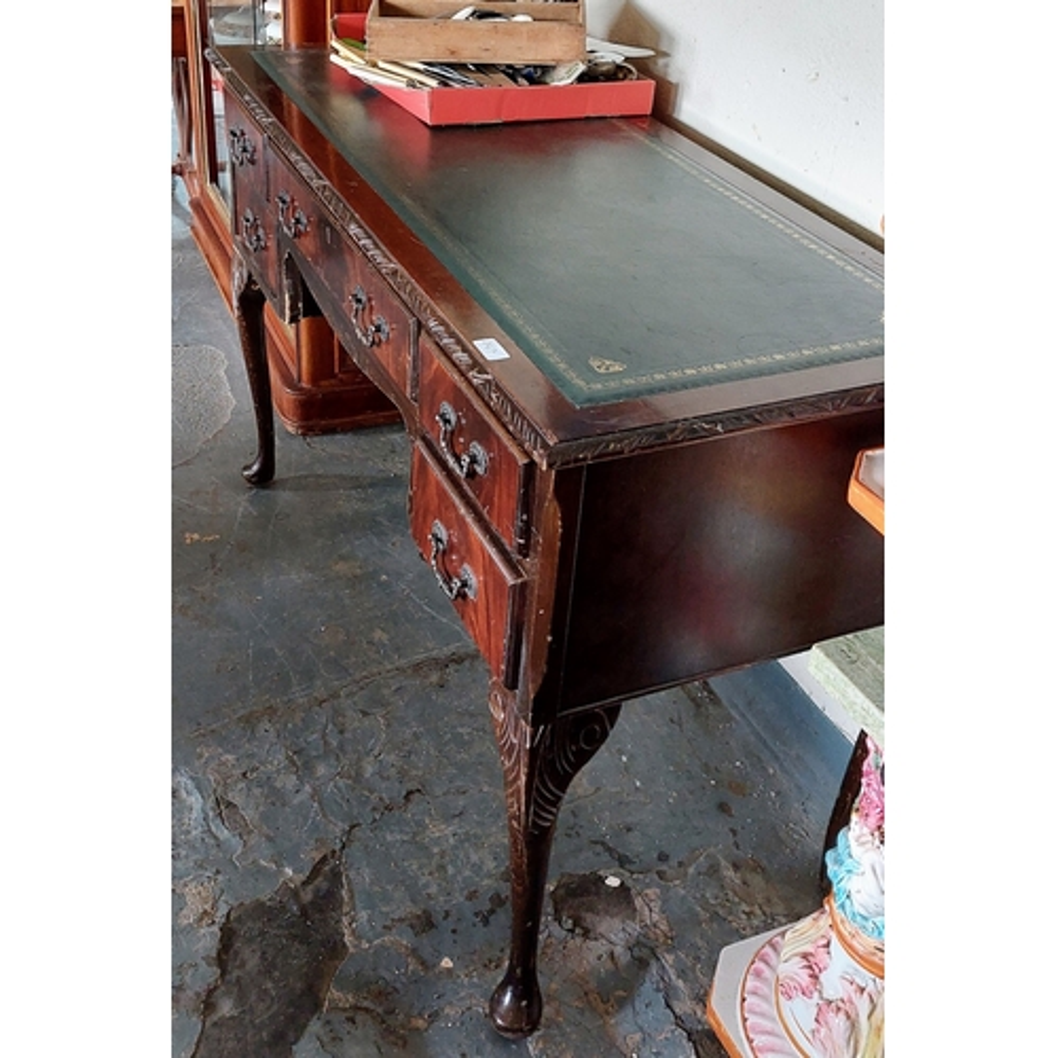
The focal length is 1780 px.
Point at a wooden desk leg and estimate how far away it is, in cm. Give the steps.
Pixel: (532, 836)
Edges: (511, 1035), (549, 726)
Size in the image = √((549 - 511)² + (1035 - 726)²) = 311 px
Real size ≈ 38.3 cm
Depth = focal length · real size / size in the image = 1780 · 38.3 / 311 = 219.2 cm
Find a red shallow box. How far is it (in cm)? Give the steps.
Pixel: (511, 100)
Edges: (350, 75), (646, 113)
Size in the image = √((646 - 350)² + (113 - 75)²) = 298 px
Real size ≈ 45.5 cm
Depth = focal length · real size / size in the image = 1780 · 45.5 / 298 = 271.8 cm
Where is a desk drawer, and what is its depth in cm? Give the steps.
Pixel: (466, 566)
Edges: (413, 449), (517, 676)
Size in the image = √((517 - 413)² + (676 - 449)²) = 250 px
Real size ≈ 29.6 cm
Depth = focal length · real size / size in the image = 1780 · 29.6 / 250 = 210.8 cm
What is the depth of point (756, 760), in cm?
291.0
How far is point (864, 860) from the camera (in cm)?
219.8
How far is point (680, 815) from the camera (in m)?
2.787
